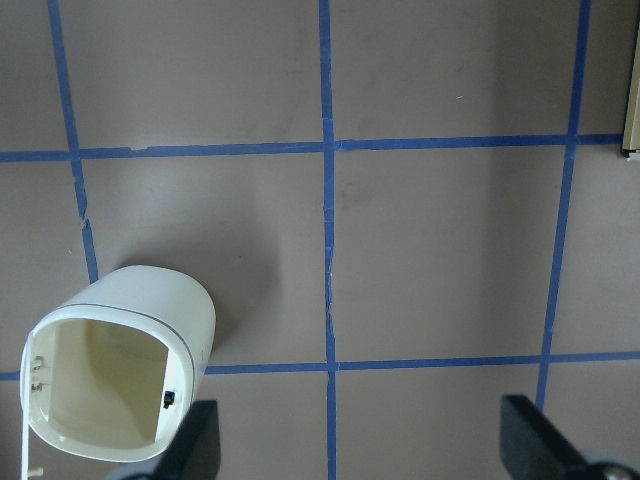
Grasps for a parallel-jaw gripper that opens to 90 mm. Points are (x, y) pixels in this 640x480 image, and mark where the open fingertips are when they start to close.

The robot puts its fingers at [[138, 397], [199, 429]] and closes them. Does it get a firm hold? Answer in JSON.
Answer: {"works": true}

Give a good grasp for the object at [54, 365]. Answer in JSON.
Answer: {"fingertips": [[145, 357], [226, 383]]}

